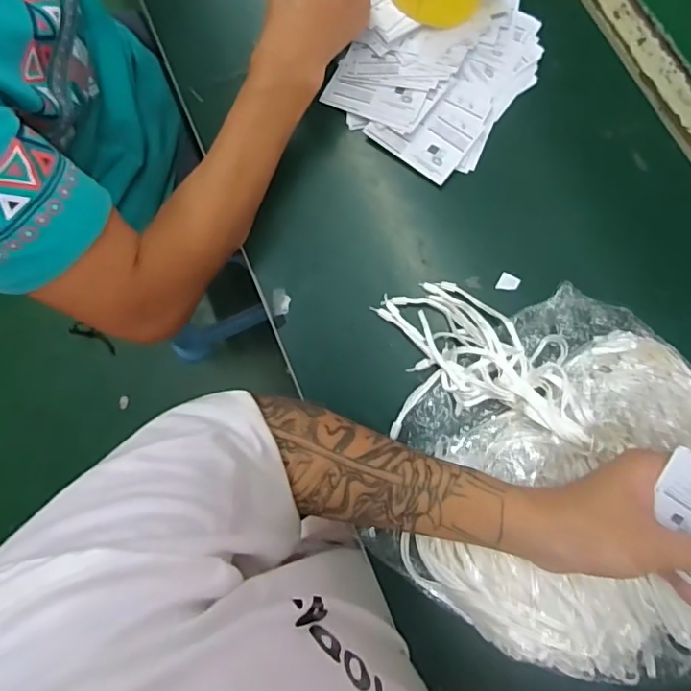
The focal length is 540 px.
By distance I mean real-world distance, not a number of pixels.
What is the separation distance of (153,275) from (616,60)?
46.2 cm

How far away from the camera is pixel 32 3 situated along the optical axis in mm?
406

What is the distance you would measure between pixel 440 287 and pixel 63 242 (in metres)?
0.287

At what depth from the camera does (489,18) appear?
460 millimetres

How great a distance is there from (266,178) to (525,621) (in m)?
0.391

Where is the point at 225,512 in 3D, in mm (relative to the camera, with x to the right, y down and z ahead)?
(-65, 90, 323)

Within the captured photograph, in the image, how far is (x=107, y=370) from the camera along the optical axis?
4.239ft

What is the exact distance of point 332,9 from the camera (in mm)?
408

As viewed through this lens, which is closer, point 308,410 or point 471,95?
point 308,410

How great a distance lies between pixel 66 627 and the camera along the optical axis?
205 mm

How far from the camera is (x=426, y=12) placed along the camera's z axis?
0.462 meters

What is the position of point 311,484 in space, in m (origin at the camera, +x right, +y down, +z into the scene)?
(-0.021, 0.093, 0.394)

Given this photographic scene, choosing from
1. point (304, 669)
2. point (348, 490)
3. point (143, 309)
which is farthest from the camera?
point (143, 309)

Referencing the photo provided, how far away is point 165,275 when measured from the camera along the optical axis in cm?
44.1

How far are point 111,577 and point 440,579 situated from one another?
0.261 m

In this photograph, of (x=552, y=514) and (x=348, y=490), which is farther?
(x=348, y=490)

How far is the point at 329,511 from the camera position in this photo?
0.403 metres

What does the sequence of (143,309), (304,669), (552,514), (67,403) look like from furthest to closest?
(67,403)
(143,309)
(552,514)
(304,669)

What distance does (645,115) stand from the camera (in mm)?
462

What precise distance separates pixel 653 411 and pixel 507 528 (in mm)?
141

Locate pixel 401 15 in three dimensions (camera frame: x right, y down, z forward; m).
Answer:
(0.053, -0.310, 0.463)

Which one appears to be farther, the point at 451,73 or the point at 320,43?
the point at 451,73

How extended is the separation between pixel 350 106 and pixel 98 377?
1.021m
